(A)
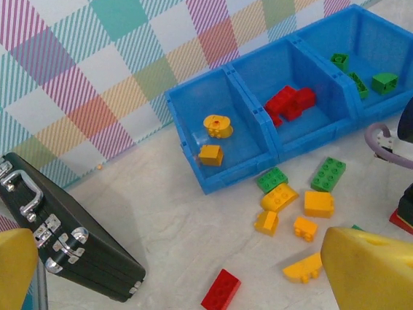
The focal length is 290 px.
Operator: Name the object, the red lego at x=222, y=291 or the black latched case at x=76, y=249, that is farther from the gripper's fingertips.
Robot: the red lego
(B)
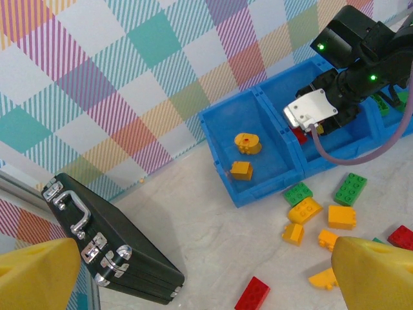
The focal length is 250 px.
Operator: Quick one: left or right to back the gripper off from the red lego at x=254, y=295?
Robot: left
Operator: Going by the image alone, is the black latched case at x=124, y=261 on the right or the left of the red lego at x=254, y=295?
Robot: left
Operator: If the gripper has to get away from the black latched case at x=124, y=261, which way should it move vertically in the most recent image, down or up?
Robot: up
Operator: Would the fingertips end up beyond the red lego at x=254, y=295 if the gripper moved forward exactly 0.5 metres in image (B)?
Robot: yes
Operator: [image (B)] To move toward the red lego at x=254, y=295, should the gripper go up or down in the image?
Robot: down
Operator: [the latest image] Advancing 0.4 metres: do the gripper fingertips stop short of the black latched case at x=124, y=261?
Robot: no
